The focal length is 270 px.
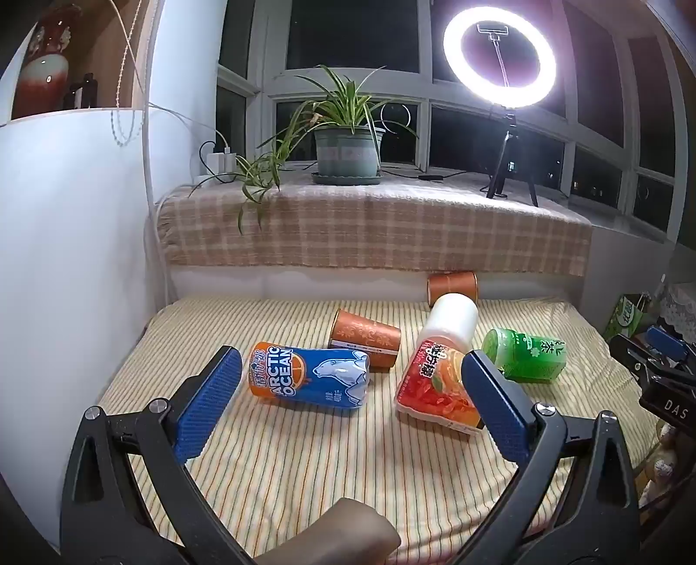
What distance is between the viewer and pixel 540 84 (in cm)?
34.9

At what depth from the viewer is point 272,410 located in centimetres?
26.9

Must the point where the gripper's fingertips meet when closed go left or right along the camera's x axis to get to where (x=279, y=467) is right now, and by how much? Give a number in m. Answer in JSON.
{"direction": "left", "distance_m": 0.067}

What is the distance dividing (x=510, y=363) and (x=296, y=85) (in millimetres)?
1180

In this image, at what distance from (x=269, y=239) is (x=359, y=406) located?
1.020ft

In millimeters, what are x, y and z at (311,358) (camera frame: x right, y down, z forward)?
(-38, 86, 264)

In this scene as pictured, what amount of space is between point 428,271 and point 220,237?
380 millimetres

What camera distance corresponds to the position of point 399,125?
3.380ft

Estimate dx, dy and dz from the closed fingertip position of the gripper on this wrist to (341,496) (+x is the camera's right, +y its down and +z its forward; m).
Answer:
(-0.007, 0.164, 0.050)

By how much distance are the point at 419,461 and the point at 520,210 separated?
0.44 metres

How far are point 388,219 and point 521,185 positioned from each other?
3.597 ft

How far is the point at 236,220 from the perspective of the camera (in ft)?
1.40

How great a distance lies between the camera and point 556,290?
1.613ft

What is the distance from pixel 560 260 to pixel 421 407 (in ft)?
1.57

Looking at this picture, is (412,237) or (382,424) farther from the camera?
(412,237)

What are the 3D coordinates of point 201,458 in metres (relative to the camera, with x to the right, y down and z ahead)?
(-0.151, 0.187, 0.195)

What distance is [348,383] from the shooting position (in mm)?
247

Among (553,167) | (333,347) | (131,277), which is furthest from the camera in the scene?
(553,167)

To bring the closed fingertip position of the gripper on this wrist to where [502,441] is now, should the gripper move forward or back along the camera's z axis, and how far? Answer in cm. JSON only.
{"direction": "back", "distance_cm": 6.7}

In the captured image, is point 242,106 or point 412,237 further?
point 242,106

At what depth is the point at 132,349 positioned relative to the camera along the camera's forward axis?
1.191 ft

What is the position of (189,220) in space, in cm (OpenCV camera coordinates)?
(-29.4, -10.2, 42.4)

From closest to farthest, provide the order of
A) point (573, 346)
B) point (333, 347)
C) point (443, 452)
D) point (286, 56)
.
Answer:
1. point (443, 452)
2. point (333, 347)
3. point (573, 346)
4. point (286, 56)

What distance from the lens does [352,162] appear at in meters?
0.48

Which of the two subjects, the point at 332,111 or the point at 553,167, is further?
the point at 553,167

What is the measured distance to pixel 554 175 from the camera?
1.08m

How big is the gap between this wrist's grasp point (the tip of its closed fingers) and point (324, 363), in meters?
0.14
